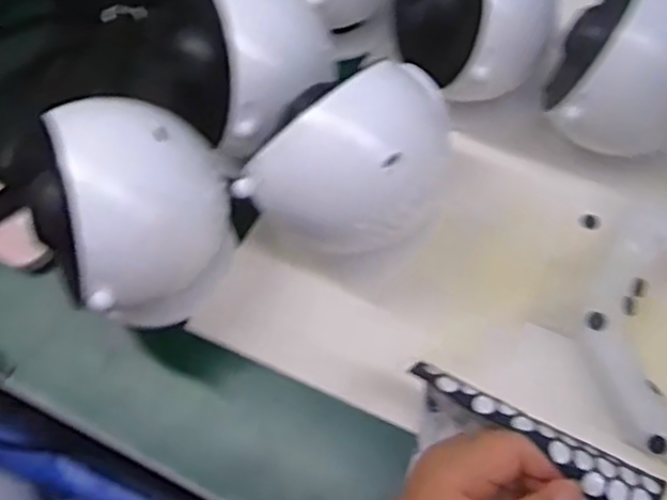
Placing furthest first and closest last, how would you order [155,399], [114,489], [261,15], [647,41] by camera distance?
[114,489], [155,399], [261,15], [647,41]

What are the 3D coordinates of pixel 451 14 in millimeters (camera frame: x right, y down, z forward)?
(68, -134, 382)

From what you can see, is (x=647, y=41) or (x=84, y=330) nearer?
(x=647, y=41)

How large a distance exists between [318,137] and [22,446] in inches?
15.37

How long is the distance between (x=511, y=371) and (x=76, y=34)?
370 mm

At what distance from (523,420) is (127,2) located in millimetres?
409

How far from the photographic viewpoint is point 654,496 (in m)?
0.28

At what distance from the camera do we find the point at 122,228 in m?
0.36

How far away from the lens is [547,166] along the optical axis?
1.404ft

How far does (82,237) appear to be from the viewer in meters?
0.35

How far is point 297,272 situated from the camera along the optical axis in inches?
17.13

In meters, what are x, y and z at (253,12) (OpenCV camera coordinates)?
(-0.039, -0.125, 0.373)

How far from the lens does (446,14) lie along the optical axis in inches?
15.14

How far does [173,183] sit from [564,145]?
23.5 centimetres

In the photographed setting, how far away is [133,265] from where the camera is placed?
0.37 meters

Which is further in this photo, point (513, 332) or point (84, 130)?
point (513, 332)

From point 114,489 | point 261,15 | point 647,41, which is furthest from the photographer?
point 114,489

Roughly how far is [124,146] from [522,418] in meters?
0.22

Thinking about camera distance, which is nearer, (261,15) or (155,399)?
(261,15)

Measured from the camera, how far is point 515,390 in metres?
0.39

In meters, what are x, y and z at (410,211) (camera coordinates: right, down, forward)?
(0.041, -0.020, 0.355)

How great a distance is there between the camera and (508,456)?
0.29 metres

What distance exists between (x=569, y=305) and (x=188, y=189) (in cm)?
21.8
